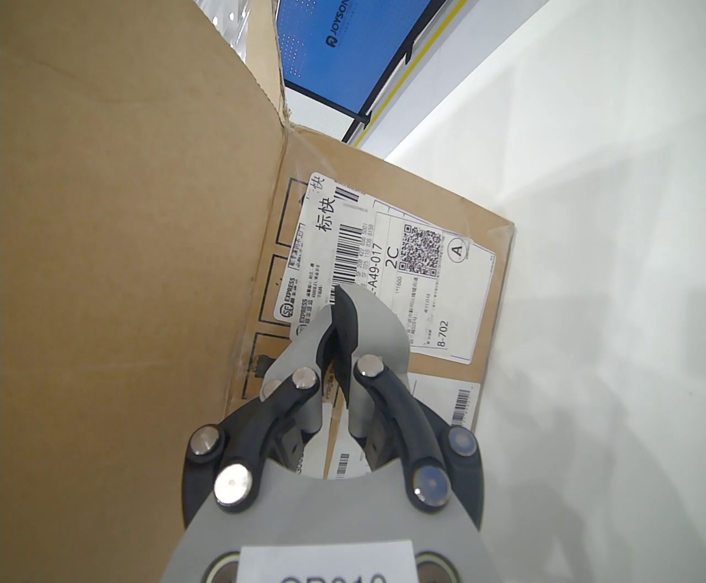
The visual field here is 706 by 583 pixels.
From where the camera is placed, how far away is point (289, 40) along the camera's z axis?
2.016m

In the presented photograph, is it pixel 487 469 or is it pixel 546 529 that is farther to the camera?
pixel 487 469

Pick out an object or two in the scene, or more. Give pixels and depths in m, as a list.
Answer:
- shipping label (385,264): 0.154 m

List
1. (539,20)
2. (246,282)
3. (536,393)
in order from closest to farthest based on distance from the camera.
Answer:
(246,282), (536,393), (539,20)

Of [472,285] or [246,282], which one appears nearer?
[246,282]

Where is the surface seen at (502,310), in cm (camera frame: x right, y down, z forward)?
(10.6, 1.2, 17.9)

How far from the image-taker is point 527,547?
0.133m

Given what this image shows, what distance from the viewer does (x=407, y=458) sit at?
0.062 m

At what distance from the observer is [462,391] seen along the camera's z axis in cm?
17.9

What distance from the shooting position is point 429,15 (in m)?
1.759

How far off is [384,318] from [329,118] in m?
3.311

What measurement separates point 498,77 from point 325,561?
12.75 inches

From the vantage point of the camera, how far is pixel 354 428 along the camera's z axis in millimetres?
94

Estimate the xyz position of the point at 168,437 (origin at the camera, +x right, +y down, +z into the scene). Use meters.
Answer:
(-0.066, 0.053, 0.096)

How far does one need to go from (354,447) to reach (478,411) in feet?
0.300

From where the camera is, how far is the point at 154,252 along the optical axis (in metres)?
0.081

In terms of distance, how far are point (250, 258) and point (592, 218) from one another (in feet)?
0.591

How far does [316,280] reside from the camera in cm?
14.0
